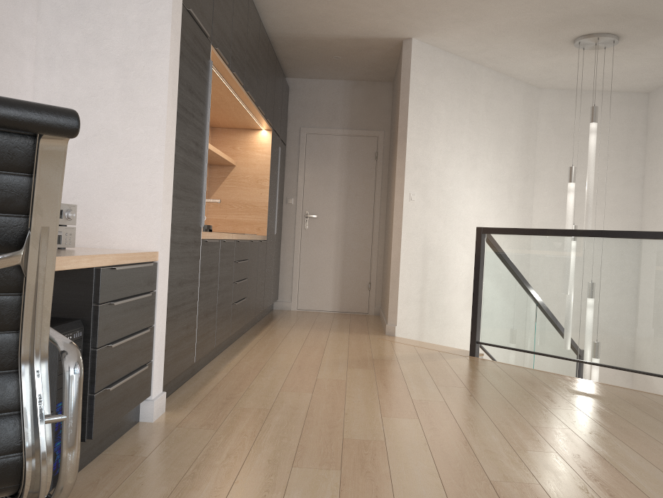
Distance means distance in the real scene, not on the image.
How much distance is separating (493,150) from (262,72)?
2.67m

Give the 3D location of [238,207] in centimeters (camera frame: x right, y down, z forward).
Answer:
(-91, -40, 612)

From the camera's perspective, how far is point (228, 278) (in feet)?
14.2

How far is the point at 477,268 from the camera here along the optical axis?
16.0 ft

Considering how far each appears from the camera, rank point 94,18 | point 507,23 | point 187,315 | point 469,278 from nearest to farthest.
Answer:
point 94,18
point 187,315
point 507,23
point 469,278

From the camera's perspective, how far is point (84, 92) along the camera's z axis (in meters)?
2.77

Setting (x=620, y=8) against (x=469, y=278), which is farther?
(x=469, y=278)

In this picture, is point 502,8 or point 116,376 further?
point 502,8

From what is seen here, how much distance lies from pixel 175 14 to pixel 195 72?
16.6 inches

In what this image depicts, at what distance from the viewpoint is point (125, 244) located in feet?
9.08

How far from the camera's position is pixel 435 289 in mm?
6066

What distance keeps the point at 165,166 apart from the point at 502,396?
7.40 ft

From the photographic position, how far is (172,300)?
3017 millimetres

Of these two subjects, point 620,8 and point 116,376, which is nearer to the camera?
point 116,376

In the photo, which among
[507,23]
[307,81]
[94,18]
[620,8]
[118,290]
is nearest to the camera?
[118,290]

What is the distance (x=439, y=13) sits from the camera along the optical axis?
16.5 feet

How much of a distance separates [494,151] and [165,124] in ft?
15.2

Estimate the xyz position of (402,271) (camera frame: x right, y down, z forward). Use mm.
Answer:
(649, 206, 5730)

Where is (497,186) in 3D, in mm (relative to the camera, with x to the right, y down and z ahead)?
(1764, -665, 6709)

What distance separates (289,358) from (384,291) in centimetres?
248

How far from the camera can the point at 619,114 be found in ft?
23.6

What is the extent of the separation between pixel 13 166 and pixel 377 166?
21.6 ft

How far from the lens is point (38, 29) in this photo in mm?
2771
